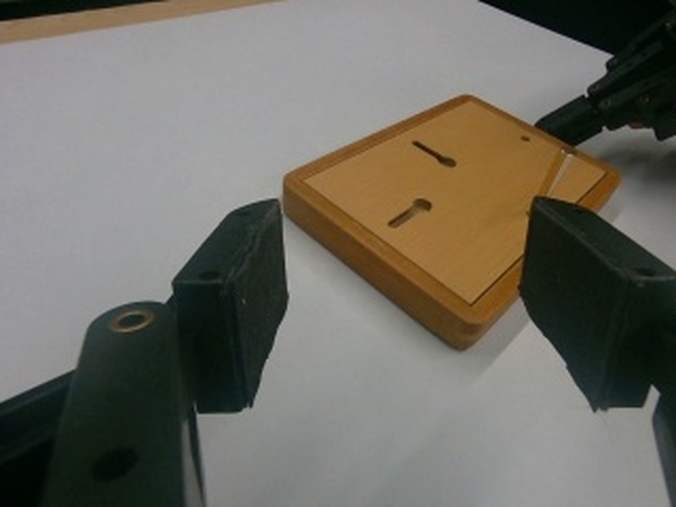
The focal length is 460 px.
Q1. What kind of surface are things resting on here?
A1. A plain white tabletop

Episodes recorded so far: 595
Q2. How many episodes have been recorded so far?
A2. So far, 595 episodes have been recorded.

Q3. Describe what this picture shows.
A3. A flat wooden piece with rounded corners and two keyhole-shaped slots lies on a white surface, seen between two dark gripper fingers, with another dark mechanical part touching or near its far edge.

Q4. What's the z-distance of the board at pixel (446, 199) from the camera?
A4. Around 22.4 centimetres.

